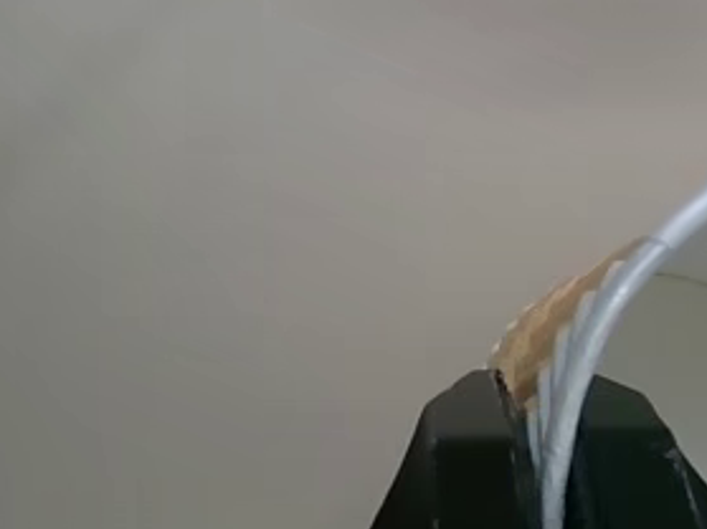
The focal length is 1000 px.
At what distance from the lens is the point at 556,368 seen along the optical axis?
2.94 inches

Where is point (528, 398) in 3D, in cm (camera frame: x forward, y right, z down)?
(7.9, 1.4, 1.1)

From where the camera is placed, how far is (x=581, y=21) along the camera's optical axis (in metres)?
0.184

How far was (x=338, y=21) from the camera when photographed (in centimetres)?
18.1

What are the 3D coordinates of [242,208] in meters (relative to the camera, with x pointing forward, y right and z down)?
(0.180, -0.020, -0.010)

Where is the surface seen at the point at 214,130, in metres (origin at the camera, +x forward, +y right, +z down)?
(0.180, -0.025, -0.024)

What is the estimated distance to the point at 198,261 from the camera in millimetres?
180

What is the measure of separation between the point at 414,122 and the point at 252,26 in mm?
34

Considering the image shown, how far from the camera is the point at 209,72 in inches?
7.08

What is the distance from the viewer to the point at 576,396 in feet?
0.241

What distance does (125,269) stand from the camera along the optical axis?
0.589 feet

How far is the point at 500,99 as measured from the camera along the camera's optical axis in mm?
183

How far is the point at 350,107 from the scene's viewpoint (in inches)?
7.13

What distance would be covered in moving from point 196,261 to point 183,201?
1.1cm

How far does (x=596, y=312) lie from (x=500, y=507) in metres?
0.018
